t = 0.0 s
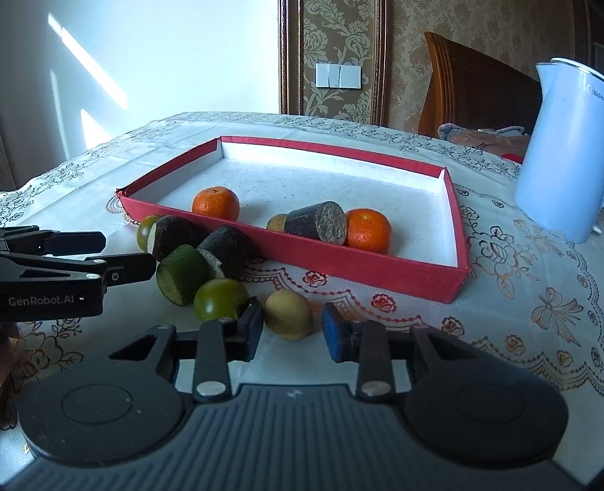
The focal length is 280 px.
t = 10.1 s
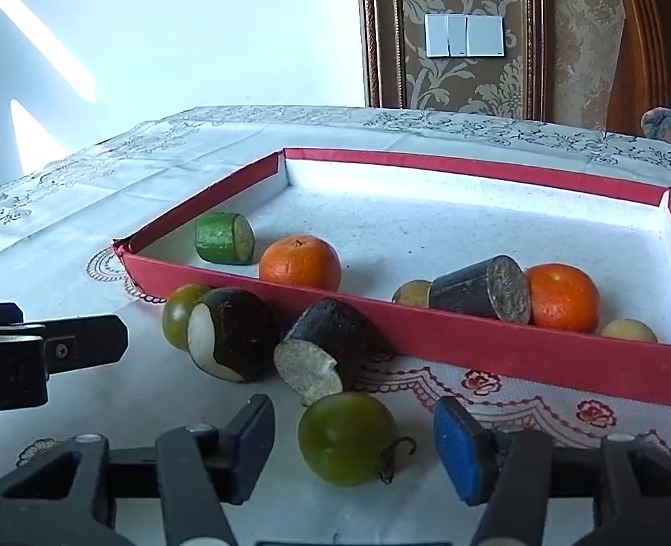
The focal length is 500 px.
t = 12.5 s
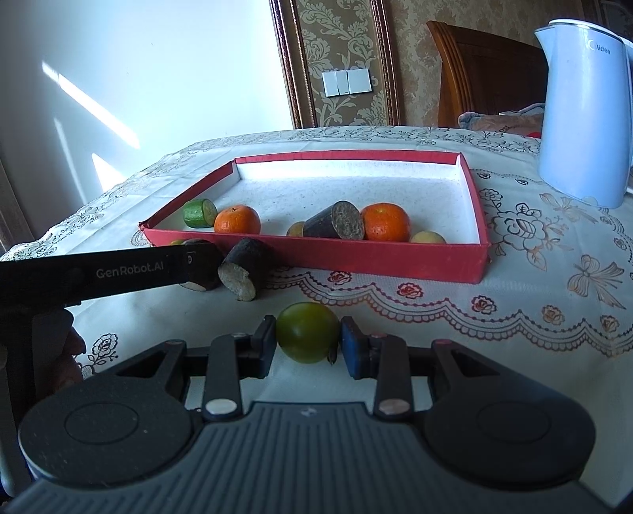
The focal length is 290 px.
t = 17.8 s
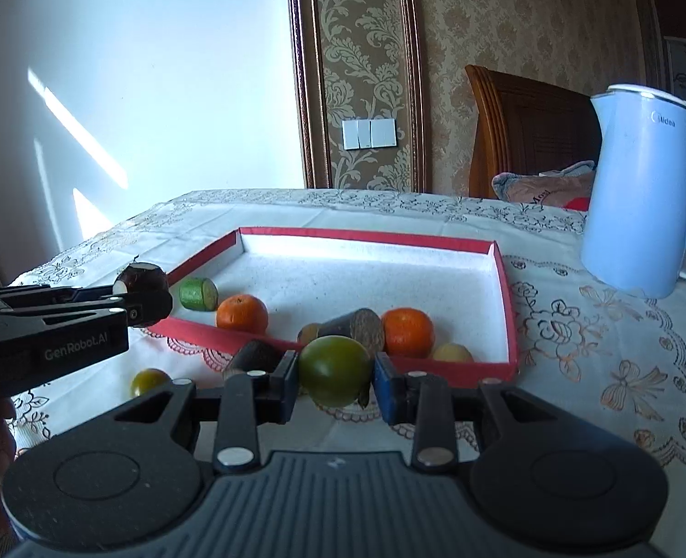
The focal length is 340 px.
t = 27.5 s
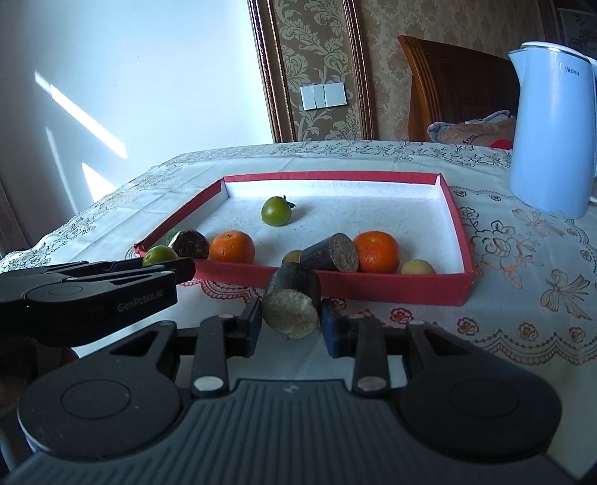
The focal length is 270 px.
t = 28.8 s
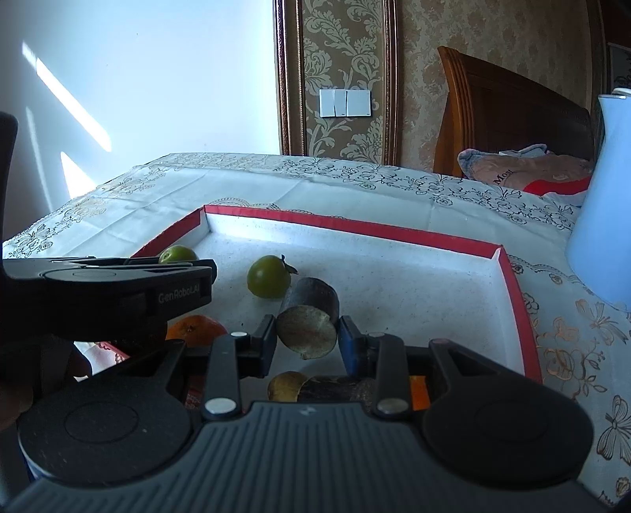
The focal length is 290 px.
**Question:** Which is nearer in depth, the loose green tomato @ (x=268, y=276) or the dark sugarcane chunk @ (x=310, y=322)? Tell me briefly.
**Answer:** The dark sugarcane chunk is closer to the camera.

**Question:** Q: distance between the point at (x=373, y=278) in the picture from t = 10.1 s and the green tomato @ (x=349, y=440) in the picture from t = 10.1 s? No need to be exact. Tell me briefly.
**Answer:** 6 inches or so.

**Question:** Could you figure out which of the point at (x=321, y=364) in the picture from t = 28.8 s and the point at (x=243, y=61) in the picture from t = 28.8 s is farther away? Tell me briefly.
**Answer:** The point at (x=243, y=61) in the picture from t = 28.8 s sits farther back.

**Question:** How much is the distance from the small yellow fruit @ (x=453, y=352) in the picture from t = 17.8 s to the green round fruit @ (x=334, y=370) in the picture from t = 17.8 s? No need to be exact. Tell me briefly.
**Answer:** Close to 4 inches.

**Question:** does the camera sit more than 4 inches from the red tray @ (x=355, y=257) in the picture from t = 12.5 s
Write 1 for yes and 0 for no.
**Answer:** 1

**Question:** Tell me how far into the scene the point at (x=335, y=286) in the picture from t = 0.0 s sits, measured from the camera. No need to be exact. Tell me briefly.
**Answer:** That's 8 inches.

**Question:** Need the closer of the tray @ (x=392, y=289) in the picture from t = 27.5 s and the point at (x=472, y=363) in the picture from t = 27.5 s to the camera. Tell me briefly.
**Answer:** The nearer one is the point at (x=472, y=363) in the picture from t = 27.5 s.

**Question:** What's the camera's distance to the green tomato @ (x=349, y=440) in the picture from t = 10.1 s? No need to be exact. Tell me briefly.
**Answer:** I'd estimate 6 inches.

